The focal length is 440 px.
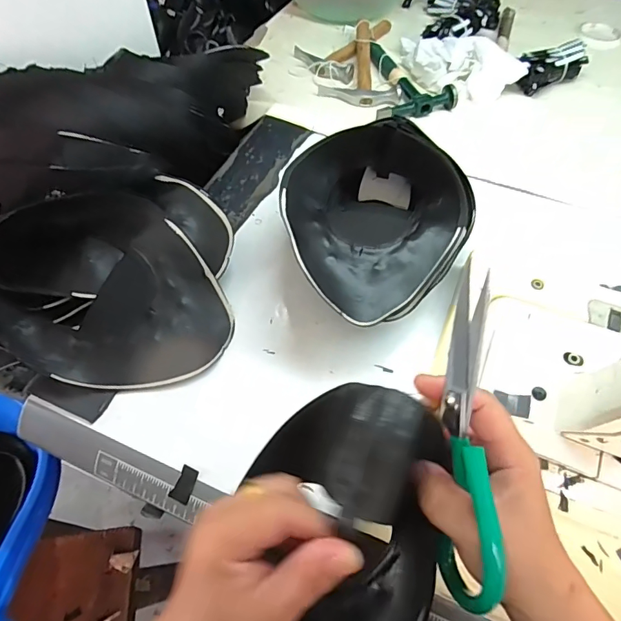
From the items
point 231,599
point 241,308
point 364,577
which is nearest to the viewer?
point 231,599

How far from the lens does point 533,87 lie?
0.759 m

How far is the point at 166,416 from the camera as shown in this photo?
0.390 metres

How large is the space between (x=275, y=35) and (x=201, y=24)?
18.7 centimetres

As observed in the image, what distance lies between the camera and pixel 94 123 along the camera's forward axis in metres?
0.463

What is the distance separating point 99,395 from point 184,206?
21.2 cm

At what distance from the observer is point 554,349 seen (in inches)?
15.67

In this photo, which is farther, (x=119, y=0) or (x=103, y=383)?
(x=119, y=0)

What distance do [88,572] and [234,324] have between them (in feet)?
1.481

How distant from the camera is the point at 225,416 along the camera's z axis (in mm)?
392

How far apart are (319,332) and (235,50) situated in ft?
1.448

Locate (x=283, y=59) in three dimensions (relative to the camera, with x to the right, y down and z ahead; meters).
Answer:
(-0.051, -0.477, 0.835)

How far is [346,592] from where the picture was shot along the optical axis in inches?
12.61

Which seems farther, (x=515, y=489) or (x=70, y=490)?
(x=70, y=490)

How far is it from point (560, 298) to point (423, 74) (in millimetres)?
539

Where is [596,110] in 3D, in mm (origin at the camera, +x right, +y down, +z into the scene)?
(493, -344, 758)

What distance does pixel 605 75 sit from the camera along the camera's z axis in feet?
2.615

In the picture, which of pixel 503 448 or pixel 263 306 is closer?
pixel 503 448

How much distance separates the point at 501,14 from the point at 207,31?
61.7cm

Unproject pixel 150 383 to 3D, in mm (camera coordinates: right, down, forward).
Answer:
(-147, 67, 405)

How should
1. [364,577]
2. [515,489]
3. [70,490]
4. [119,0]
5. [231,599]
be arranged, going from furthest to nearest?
[70,490] → [119,0] → [364,577] → [515,489] → [231,599]

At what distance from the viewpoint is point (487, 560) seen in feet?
0.714

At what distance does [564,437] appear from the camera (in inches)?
14.26
